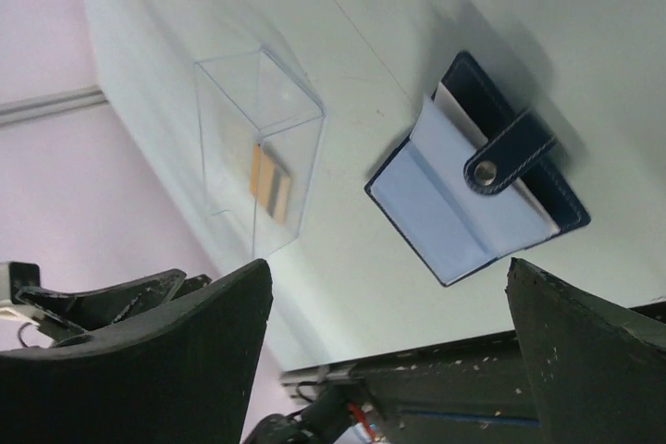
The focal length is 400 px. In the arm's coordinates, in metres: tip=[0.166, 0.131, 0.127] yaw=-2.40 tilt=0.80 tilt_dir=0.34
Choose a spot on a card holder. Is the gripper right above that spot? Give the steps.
Card holder: at (511, 159)
Where the gripper would land: (504, 189)
Gap right in the picture ≈ 0.006 m
Gap up in the picture ≈ 0.023 m
Picture right, in the arm's axes = (cos(yaw), sin(yaw)) = (cos(-2.40), sin(-2.40)) = (-0.737, -0.675)
Picture up, in the arm's axes = (-sin(yaw), cos(yaw)) = (0.675, -0.737)
Move = gap right * picture right + gap up * picture up = 0.006 * (-0.737, -0.675) + 0.023 * (0.675, -0.737) = (0.011, -0.021) m
Goal = tip + move = (0.166, 0.131) + (0.011, -0.021) = (0.177, 0.110) m
Distance to move = sqrt(0.011^2 + (-0.021)^2) = 0.024 m
Lined up (within 0.02 m)? 0.024 >= 0.02, so no
